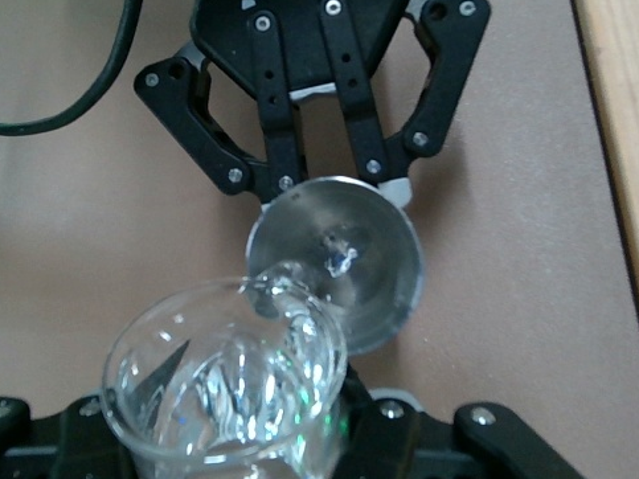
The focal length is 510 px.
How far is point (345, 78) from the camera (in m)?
0.164
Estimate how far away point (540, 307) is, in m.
0.222
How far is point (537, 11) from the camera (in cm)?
26.4
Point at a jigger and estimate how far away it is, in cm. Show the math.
Pixel: (335, 253)
Endpoints: (273, 201), (413, 310)
Apparent span = sqrt((413 - 273)**2 + (310 - 201)**2) = 177 px
True span ~ 4.8 cm
Distance from the camera = focal length * true span / apparent span = 510 * 4.8 / 177 = 13.8 cm
